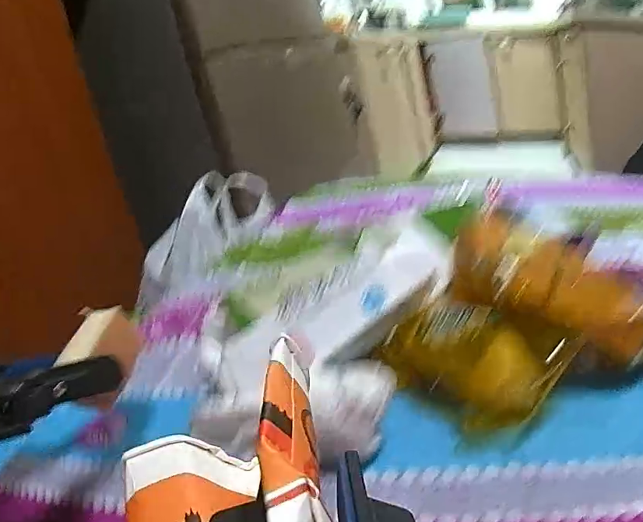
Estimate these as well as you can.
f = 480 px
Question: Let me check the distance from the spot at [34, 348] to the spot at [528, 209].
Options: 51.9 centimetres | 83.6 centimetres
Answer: 83.6 centimetres

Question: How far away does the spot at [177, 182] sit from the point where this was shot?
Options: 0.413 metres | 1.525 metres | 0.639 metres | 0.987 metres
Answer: 0.987 metres

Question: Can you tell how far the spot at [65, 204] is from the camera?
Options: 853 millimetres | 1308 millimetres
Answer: 853 millimetres

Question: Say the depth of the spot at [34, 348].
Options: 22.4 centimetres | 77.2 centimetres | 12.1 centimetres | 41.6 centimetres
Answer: 77.2 centimetres

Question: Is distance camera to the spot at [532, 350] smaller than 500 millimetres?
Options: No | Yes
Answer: Yes

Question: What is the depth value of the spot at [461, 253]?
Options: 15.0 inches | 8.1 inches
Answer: 8.1 inches

